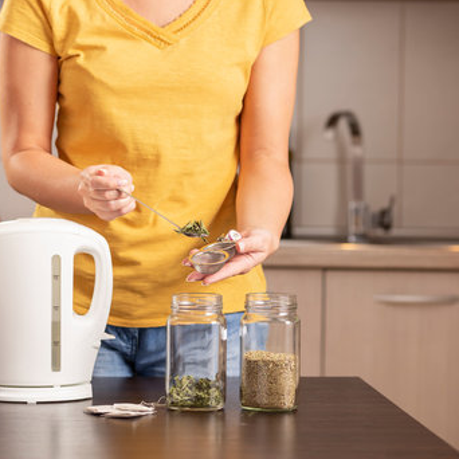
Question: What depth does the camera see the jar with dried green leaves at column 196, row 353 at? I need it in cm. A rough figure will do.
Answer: 170 centimeters

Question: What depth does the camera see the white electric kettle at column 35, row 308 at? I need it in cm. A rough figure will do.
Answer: 174 centimeters

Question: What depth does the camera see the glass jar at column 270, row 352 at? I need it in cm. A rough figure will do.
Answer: 171 centimeters

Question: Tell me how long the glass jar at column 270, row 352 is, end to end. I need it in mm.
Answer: 136 millimeters

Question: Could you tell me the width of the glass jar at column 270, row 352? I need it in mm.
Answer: 65 millimeters

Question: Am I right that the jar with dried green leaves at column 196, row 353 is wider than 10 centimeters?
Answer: No

